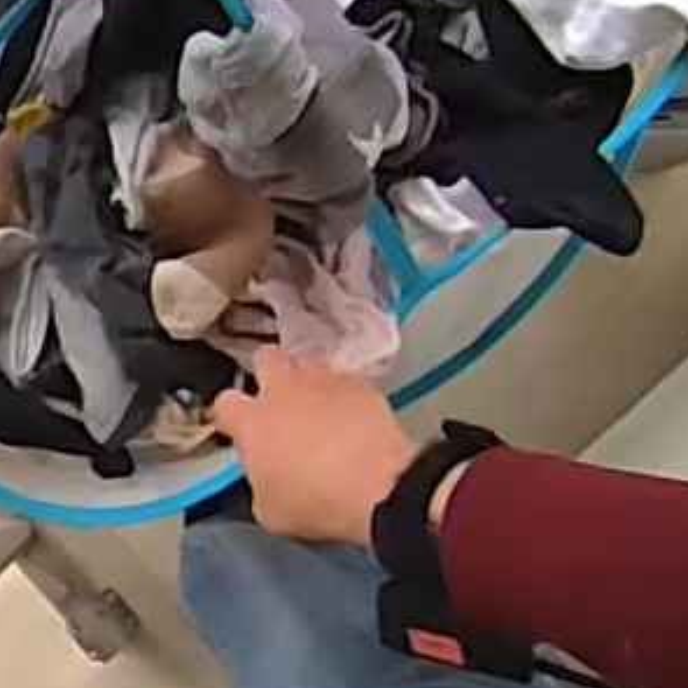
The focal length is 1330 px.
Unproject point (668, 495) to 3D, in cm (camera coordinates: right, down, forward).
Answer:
(10.2, 4.7, 44.3)

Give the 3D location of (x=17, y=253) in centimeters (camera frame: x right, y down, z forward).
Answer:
(-18.8, -5.2, 75.2)

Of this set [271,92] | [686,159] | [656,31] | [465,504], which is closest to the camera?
[465,504]

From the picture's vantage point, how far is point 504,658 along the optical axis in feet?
1.751

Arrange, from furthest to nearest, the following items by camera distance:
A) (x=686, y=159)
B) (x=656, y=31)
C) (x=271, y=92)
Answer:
(x=686, y=159)
(x=656, y=31)
(x=271, y=92)

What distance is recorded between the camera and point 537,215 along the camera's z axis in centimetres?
67.5

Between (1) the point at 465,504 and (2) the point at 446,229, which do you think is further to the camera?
(2) the point at 446,229

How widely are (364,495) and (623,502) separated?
117 millimetres

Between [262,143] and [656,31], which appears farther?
[656,31]

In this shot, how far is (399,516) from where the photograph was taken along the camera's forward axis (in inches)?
20.50

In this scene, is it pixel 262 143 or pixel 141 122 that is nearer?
pixel 262 143

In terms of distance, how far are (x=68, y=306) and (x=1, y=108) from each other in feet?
0.426

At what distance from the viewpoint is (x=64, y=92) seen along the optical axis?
716 mm

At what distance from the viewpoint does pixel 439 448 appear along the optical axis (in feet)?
1.702

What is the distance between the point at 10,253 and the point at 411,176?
0.761ft

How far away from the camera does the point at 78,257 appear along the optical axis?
72.2 cm

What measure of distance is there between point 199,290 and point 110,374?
8.1cm

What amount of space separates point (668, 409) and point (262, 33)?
718 millimetres

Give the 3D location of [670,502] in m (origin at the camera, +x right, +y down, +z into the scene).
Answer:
(0.101, 0.049, 0.440)

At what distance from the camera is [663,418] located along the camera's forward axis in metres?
1.170

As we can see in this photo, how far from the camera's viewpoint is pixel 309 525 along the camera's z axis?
571mm

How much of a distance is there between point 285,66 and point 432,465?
182 millimetres

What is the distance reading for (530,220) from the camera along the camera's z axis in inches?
26.72
